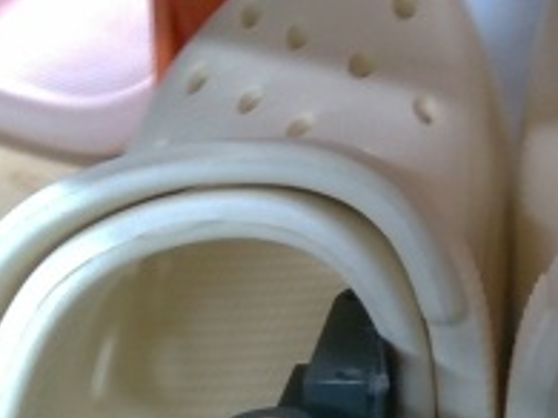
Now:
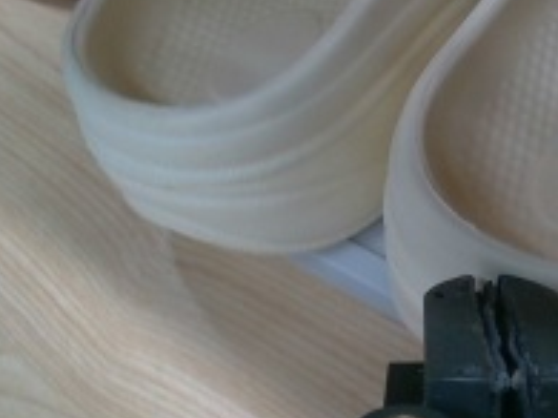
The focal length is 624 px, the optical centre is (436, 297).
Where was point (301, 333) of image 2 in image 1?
out of view
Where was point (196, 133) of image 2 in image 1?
hidden
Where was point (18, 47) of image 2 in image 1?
hidden
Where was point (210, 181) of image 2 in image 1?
hidden
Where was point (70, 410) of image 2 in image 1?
out of view
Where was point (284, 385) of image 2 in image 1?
out of view
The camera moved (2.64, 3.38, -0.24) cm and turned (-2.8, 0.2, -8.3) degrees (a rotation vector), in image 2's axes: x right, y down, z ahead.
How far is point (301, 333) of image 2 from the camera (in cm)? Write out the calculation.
Match in image 1: out of view, so can't triangulate
Depth by eye: about 17.3 cm
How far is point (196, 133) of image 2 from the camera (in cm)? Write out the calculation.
Match in image 1: hidden, so can't triangulate
Depth by eye: about 12.8 cm
